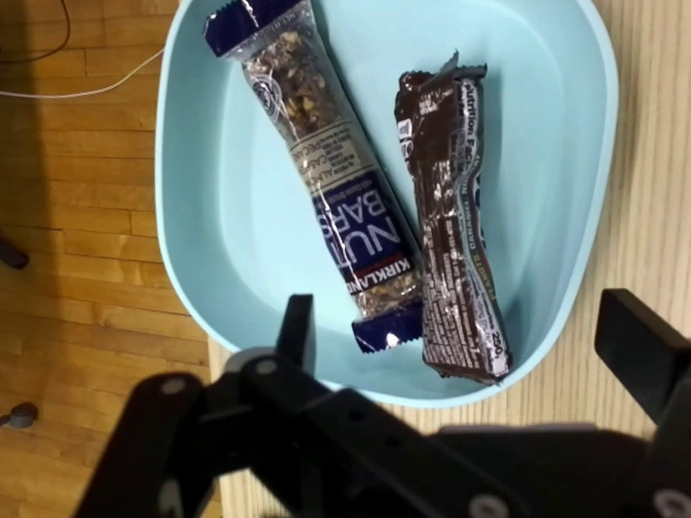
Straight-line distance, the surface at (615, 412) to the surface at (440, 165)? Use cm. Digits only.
13.5

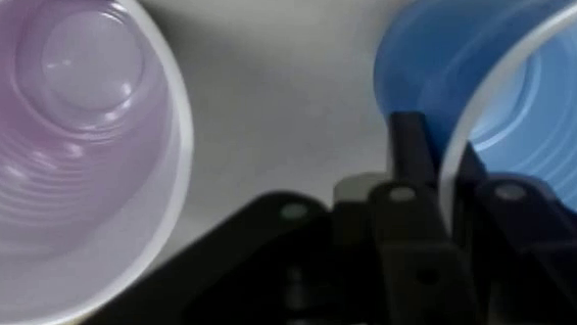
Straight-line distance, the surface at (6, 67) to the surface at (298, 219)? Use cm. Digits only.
19.2

